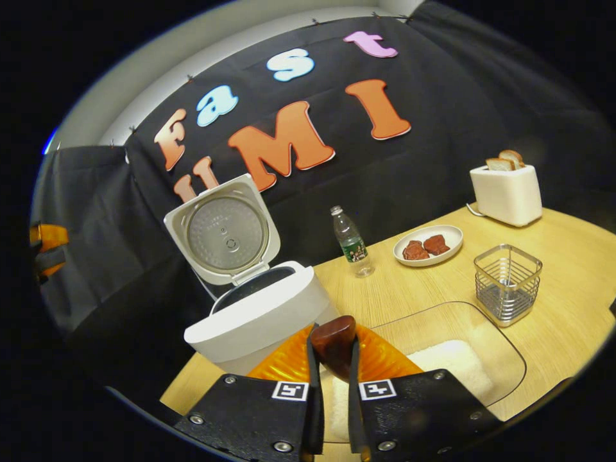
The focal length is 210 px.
Prompt: Of the two, the wooden spoon located at x=334, y=335 and point x=464, y=225, which one is farther back?
Response: Point x=464, y=225.

Prompt: What's the camera's distance to point x=253, y=285?
Response: The camera is 46.1 cm from point x=253, y=285.

Prompt: Please tell me the depth of point x=402, y=122 as seen from the camera.
Response: I'd say 60.2 cm.

Prompt: Work out how far point x=253, y=285 is from the wooden spoon located at x=334, y=335.
Response: Around 39.9 cm, point to point.

Prompt: Measure point x=211, y=135 to point x=422, y=145, straight line.
Response: Close to 87.2 cm.

